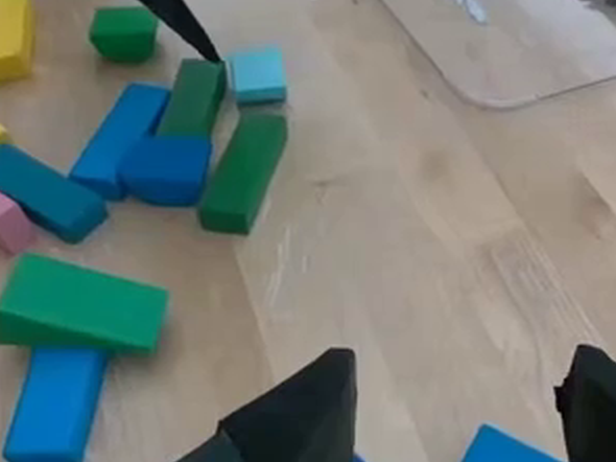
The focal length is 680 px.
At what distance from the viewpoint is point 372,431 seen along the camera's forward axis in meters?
0.265

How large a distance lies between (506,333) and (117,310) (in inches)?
6.46

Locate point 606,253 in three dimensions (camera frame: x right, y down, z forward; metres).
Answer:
(0.146, 0.011, 0.314)

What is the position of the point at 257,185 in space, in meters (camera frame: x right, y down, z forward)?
(-0.024, -0.022, 0.343)

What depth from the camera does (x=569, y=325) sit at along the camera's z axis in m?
0.290

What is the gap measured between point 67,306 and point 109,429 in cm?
5.1

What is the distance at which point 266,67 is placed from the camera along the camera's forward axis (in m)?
0.398

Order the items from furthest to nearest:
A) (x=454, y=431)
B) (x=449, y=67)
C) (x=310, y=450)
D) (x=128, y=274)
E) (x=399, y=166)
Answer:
(x=449, y=67) > (x=399, y=166) > (x=128, y=274) > (x=454, y=431) > (x=310, y=450)

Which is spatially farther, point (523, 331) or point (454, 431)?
point (523, 331)

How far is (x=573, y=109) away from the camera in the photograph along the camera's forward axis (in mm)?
387

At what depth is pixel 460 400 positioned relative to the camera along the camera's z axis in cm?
27.0

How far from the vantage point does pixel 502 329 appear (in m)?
0.291

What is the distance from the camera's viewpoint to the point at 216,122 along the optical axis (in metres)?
0.395

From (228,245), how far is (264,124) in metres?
0.076

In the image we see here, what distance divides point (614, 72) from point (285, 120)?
212mm

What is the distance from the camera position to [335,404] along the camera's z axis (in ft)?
0.273

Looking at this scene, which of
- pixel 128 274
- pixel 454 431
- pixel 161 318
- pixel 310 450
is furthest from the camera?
pixel 128 274

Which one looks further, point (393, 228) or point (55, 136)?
point (55, 136)

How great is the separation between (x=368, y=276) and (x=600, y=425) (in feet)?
0.761

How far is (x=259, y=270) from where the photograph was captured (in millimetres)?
323

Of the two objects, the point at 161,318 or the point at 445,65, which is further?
the point at 445,65

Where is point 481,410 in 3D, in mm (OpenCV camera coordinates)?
(71, 73, 266)

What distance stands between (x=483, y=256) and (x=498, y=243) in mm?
11
